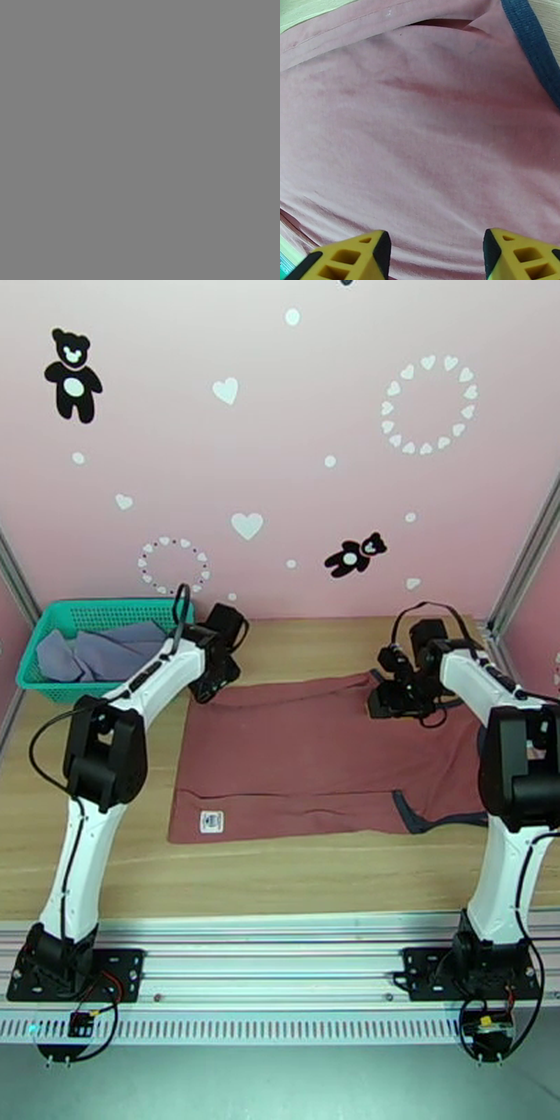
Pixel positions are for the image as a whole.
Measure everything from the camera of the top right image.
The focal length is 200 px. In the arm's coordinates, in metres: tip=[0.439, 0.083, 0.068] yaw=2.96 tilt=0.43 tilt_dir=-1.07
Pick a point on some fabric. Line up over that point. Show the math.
Fabric: pixel (428, 133)
Where the gripper would land: (458, 194)
Gap right in the image: about -0.022 m
Gap up in the image: about 0.046 m
Image right, in the arm's axes = (cos(yaw), sin(yaw)) = (cos(2.96), sin(2.96)) = (-0.984, 0.181)
Image up, in the arm's axes = (-sin(yaw), cos(yaw)) = (-0.181, -0.984)
Move = gap right * image right + gap up * image up = -0.022 * (-0.984, 0.181) + 0.046 * (-0.181, -0.984) = (0.013, -0.049) m
Goal = tip + move = (0.439, 0.083) + (0.013, -0.049) = (0.452, 0.034) m
Length of the move = sqrt(0.013^2 + (-0.049)^2) = 0.051 m
Lined up to begin with (within 0.02 m)? 0.051 >= 0.02, so no
